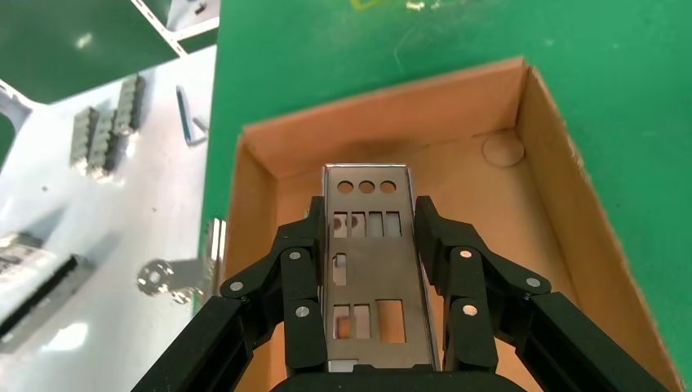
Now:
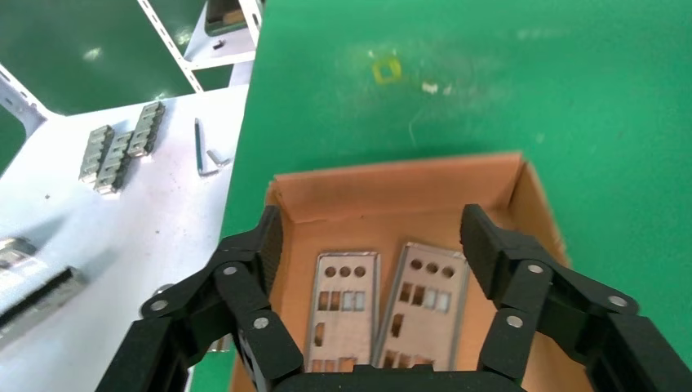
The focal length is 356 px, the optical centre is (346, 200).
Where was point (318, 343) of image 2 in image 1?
hidden
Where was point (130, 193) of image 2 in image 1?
[123, 173]
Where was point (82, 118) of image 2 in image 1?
[64, 104]
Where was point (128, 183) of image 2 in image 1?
[119, 164]
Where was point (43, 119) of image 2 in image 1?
[28, 111]
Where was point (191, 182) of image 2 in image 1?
[181, 154]
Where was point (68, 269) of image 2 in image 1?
[73, 258]
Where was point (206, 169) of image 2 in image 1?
[193, 138]
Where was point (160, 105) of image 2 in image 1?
[139, 78]
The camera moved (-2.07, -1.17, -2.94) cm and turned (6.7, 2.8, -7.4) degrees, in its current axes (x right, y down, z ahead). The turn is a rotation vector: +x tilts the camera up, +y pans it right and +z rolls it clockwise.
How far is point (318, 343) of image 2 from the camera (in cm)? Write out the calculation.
In image 1: hidden, so can't triangulate
Depth by eye ≈ 23.4 cm
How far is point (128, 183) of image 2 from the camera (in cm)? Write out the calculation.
In image 1: (119, 164)
Lens distortion: small
Without the rotation = (119, 164) rotated by (-6.7, -2.8, 7.4) degrees = (100, 174)
Parallax in x = 100 − 128 = -28 px
Pixels from centre = 100 − 346 = -246 px
Depth = (focal length × move right − pixels from centre × move ahead) / parallax = (356 × (-2.07) − (-246) × (-2.94)) / (-28) = (-736.92 − 723.24) / (-28) = -1460.16 / (-28) = 52.1 cm
